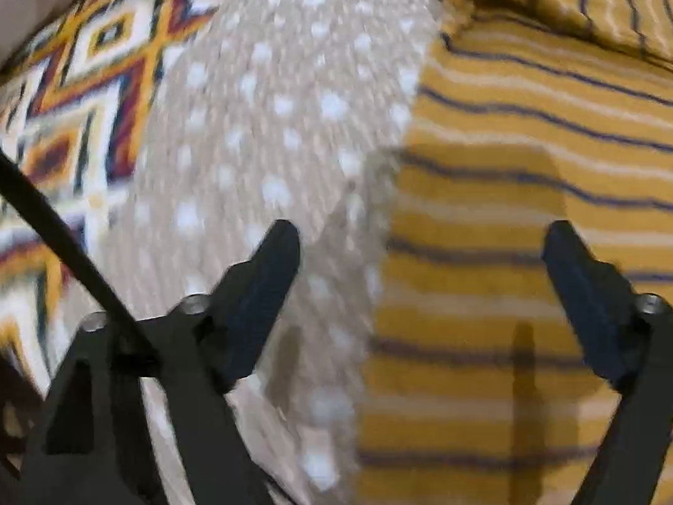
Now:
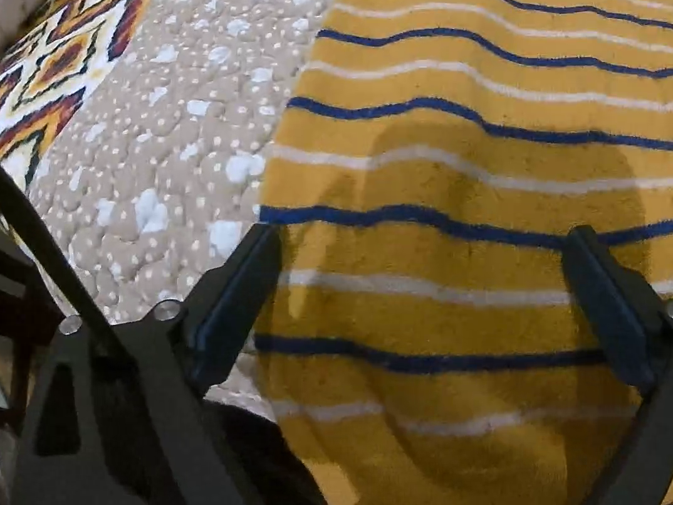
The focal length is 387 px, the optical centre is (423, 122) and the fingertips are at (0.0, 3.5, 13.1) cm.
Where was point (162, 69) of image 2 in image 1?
[190, 251]
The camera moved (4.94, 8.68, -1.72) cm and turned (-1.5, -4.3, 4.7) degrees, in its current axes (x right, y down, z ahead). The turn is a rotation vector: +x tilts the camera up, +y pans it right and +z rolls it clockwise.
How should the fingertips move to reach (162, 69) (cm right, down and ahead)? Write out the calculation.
In image 1: (190, 251)
Lens distortion: too large to triangulate
Depth by eye ≈ 17.0 cm
Right of the camera ≈ -13.9 cm
Down from the camera ≈ -2.8 cm
Offset = (right, down, depth) - fingertips = (-13.9, -2.8, 17.0) - (0.0, 3.5, 13.1) = (-13.9, -6.3, 3.9) cm
Would closing now pinch that exact spot? no
